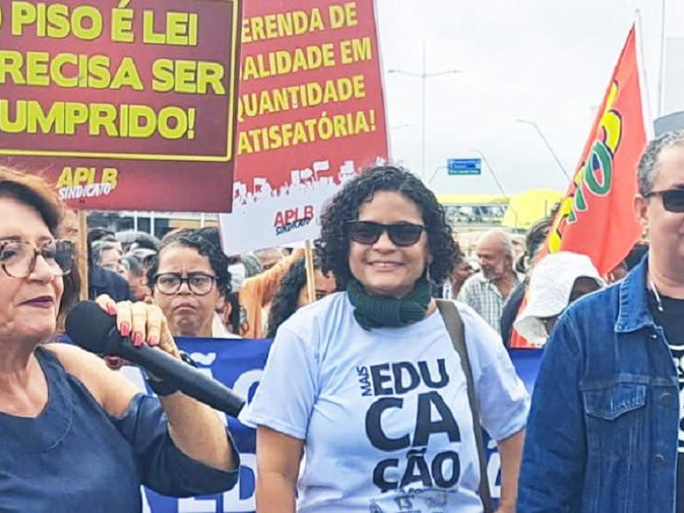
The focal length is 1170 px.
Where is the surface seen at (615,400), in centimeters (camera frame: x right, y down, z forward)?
(63, 33, 270)

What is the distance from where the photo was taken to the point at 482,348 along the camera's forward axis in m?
3.16

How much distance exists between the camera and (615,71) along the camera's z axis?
604 centimetres

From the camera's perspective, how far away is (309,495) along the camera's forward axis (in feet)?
9.91

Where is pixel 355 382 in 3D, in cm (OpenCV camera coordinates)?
(3, 32, 300)

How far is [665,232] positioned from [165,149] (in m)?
2.31

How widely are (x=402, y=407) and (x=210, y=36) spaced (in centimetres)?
214

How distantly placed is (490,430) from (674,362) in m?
0.70

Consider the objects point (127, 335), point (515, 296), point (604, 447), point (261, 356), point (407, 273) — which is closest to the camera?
point (127, 335)

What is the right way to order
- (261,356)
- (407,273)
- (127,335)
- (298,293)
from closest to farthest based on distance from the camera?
(127,335) → (407,273) → (261,356) → (298,293)

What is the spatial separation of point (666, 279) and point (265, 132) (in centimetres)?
286

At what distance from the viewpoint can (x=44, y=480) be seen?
2.07 metres

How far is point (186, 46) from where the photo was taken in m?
4.54

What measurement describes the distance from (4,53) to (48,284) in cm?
236

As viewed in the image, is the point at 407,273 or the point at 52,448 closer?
the point at 52,448

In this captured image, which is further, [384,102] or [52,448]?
[384,102]

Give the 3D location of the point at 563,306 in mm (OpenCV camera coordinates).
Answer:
(859, 193, 4533)

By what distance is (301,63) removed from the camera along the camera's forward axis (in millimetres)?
5397

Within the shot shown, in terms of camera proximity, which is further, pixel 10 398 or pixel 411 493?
pixel 411 493

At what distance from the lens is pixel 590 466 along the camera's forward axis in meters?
2.71

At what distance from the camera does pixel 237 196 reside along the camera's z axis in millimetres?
5294

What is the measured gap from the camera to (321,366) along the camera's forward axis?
3033mm

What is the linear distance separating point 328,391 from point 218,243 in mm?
2208
